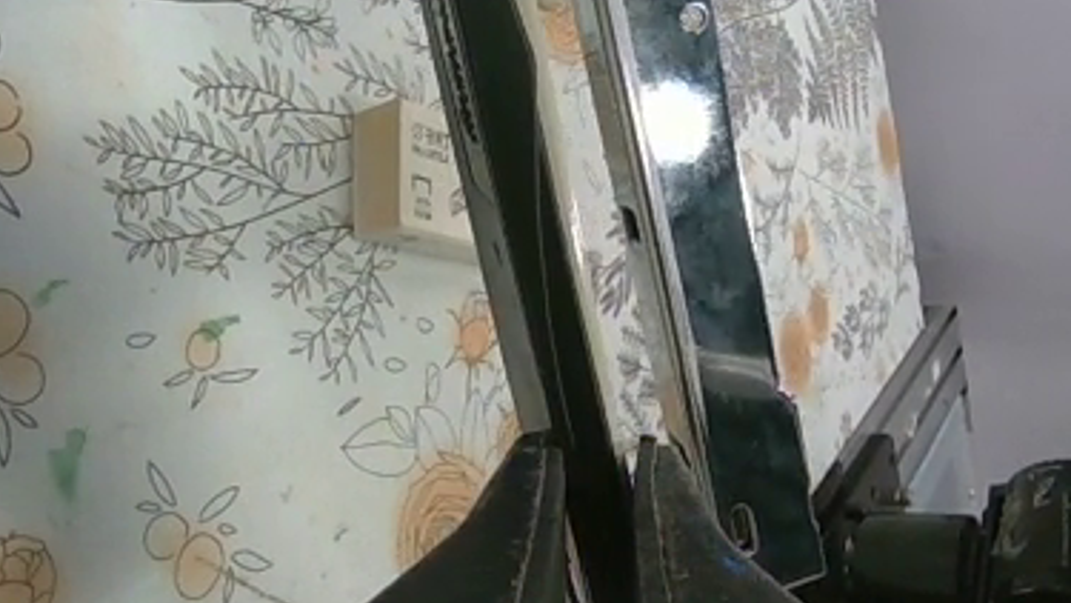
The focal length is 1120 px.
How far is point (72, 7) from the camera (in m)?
0.200
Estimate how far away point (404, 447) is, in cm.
27.0
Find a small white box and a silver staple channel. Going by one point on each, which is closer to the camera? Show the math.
Small white box: at (409, 175), depth ≈ 25.6 cm
Silver staple channel: at (666, 152), depth ≈ 14.2 cm
Compare the depths: 14.2 < 25.6
Answer: silver staple channel
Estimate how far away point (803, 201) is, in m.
0.531
